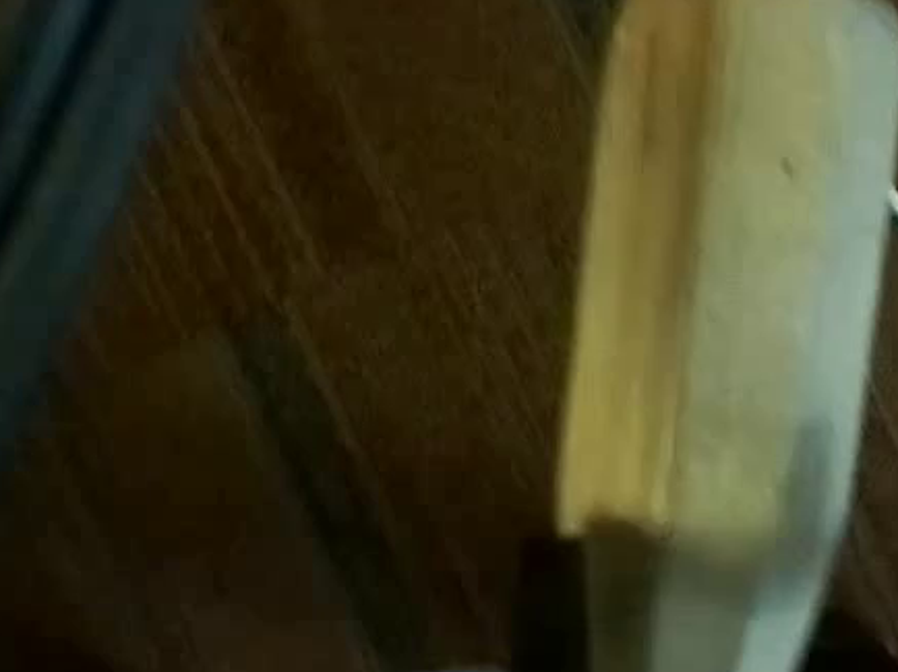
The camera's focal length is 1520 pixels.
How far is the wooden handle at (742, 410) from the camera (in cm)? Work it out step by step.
Actual size ~ 3.5 cm
Edge pixels: (567, 388), (859, 425)
Apparent size = sqrt((859 - 567)**2 + (425 - 388)**2) = 294 px
Distance = focal length * actual size / apparent size = 1520 * 3.5 / 294 = 18.1 cm
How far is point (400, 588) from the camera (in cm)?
105.1
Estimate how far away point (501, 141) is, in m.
1.032
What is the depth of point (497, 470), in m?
1.045
